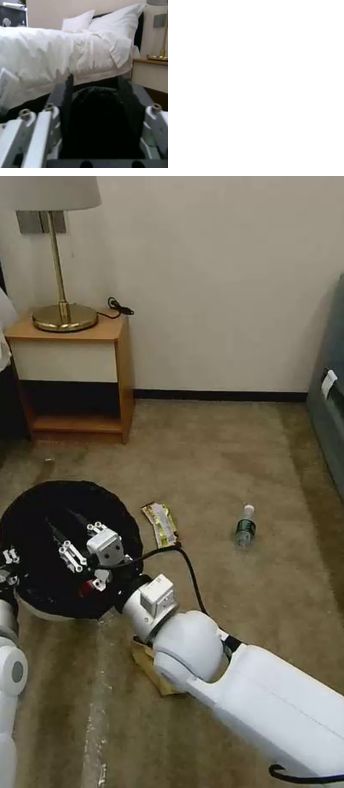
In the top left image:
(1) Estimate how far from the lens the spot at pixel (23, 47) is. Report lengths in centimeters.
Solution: Somewhere near 46.5 cm.
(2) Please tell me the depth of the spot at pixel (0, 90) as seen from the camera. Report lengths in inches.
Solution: 6.1 in or so.
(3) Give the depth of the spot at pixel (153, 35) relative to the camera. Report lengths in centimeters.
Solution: It's 118.6 cm away.
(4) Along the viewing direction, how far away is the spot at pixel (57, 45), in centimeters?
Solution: About 56.8 cm from the camera.
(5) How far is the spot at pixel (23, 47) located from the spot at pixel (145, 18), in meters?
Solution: I'd say 1.261 m.
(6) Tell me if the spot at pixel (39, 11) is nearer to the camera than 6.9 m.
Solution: yes
